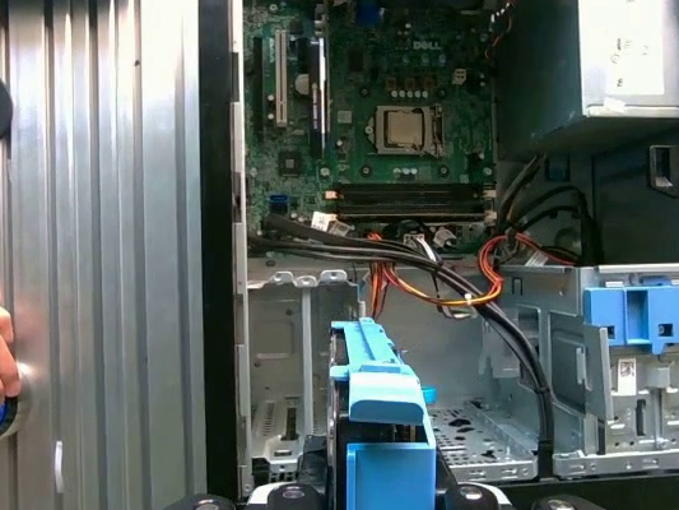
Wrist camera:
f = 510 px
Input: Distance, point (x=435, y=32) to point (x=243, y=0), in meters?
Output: 0.182 meters.
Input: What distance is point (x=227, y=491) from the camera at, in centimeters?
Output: 30.6 centimeters.
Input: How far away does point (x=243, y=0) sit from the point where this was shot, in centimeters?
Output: 46.6 centimeters.
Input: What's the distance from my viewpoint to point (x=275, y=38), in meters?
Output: 0.463 meters.
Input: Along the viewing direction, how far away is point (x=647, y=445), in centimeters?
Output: 34.1 centimeters.
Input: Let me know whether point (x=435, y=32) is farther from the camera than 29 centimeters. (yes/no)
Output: Yes.
